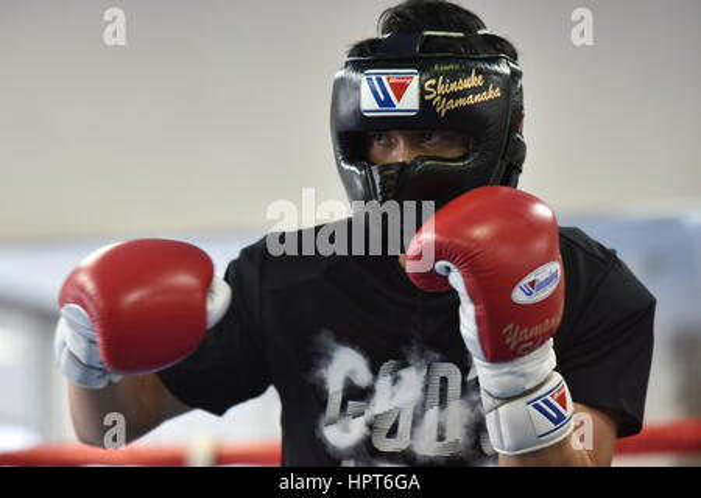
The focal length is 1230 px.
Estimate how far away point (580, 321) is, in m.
1.491
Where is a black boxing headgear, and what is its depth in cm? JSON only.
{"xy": [429, 108], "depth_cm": 145.2}
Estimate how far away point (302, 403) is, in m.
1.536
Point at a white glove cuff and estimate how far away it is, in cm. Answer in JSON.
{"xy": [530, 417], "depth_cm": 131.5}
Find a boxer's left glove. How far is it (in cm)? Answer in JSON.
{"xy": [503, 308], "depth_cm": 129.3}
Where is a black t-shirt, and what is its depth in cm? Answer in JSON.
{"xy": [402, 354], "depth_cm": 151.7}
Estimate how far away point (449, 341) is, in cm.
151.4
